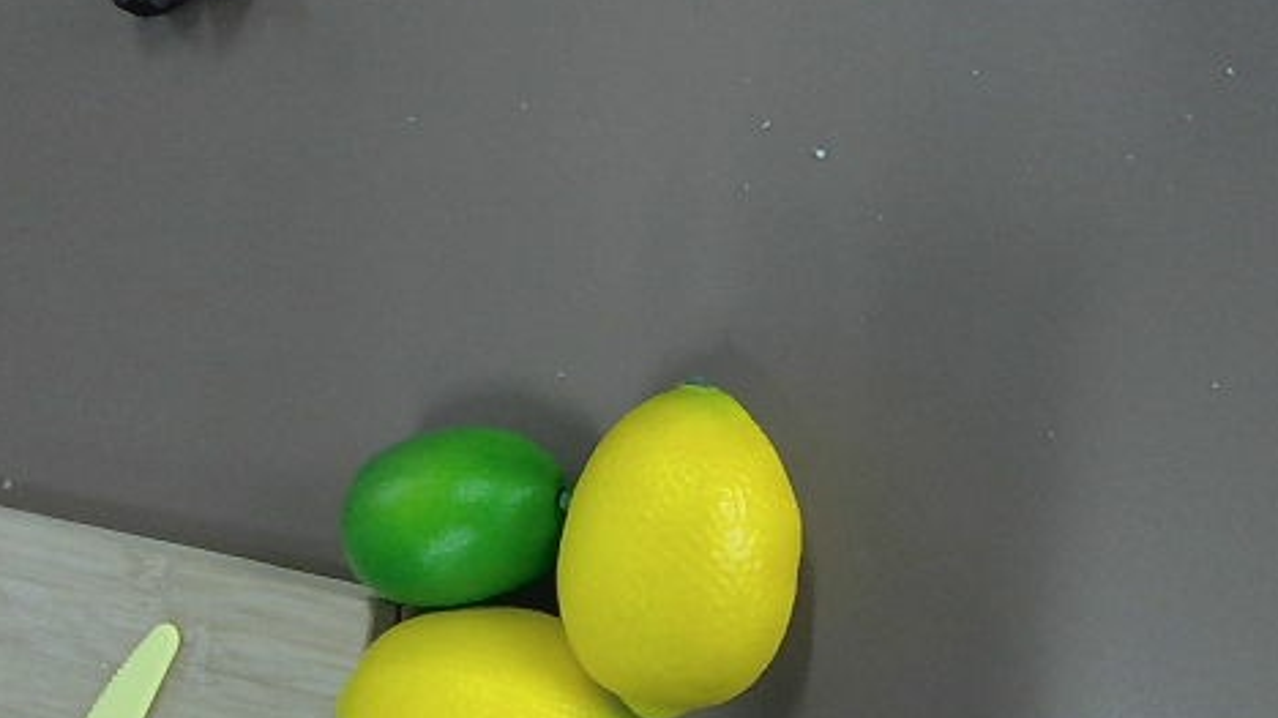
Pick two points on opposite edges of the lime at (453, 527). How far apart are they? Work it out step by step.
Real span: about 5.1 cm
Edge pixels: (453, 429), (453, 604)
Apparent span = 604 - 429 = 175 px
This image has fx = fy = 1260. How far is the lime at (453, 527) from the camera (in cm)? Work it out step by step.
Depth = focal length * real span / apparent span = 1260 * 5.1 / 175 = 36.7 cm
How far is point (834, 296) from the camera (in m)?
0.38
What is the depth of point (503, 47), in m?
0.41
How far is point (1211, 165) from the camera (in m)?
0.35
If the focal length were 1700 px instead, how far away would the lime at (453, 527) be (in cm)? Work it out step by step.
Depth = focal length * real span / apparent span = 1700 * 5.1 / 175 = 49.5 cm
